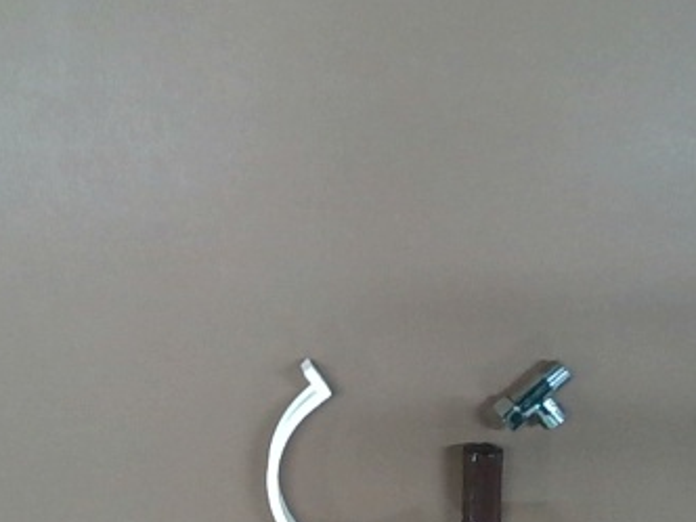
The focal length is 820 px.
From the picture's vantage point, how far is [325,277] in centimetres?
59.3

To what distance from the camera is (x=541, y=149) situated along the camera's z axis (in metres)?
0.597

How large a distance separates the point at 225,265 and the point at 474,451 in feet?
0.749

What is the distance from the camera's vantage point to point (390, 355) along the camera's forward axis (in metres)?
0.601

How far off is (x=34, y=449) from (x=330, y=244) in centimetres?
26.9

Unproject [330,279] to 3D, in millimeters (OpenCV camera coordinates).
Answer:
(-13, 14, 594)

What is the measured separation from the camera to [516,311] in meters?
0.605

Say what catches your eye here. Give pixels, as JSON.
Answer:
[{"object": "white half ring", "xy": [275, 493]}]

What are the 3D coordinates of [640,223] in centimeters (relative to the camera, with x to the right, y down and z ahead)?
(21.1, -2.6, 60.6)

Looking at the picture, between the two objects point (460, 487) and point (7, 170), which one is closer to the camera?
point (7, 170)

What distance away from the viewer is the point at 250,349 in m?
0.593

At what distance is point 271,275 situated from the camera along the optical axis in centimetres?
59.0

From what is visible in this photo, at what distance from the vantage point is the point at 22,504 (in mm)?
589

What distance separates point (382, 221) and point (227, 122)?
13.0 cm

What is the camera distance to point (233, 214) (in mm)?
585

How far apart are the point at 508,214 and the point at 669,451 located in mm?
221
